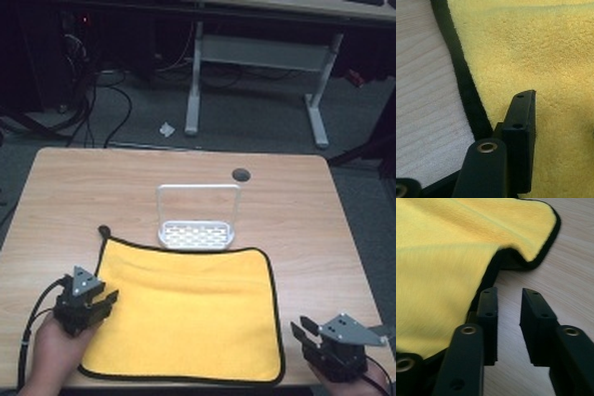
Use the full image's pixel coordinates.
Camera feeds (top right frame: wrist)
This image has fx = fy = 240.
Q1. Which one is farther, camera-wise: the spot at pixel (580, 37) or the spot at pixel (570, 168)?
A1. My answer is the spot at pixel (580, 37).

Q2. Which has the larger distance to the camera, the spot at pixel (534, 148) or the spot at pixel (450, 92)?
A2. That would be the spot at pixel (450, 92).

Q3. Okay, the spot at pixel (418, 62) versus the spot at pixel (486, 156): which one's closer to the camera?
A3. The spot at pixel (486, 156) is nearer the lens.

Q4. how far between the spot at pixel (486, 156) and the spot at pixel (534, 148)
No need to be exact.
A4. Roughly 36 millimeters in a straight line.

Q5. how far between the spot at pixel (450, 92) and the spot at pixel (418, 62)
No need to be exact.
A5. Close to 30 millimeters.

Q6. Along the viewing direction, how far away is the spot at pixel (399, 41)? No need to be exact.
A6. Somewhere near 156 millimeters.

